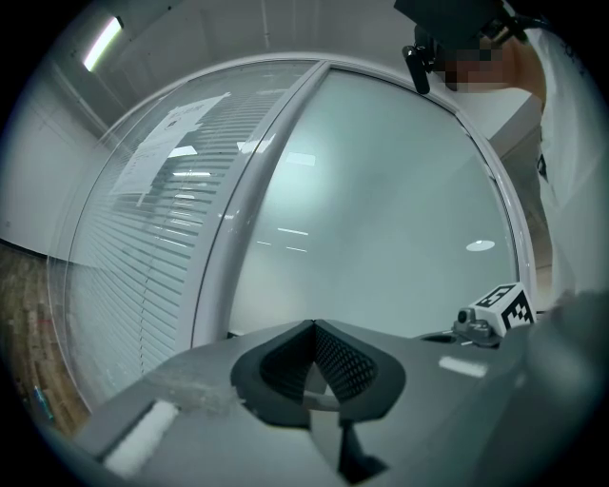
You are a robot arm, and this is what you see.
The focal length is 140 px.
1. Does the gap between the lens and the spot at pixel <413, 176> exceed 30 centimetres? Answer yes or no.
yes
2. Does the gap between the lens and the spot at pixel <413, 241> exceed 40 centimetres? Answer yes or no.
yes
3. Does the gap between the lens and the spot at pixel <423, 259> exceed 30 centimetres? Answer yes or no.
yes
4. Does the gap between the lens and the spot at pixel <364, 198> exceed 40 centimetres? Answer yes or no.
yes
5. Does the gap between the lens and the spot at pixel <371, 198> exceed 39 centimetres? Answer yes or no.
yes
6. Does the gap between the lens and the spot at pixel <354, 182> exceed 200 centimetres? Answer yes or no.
no
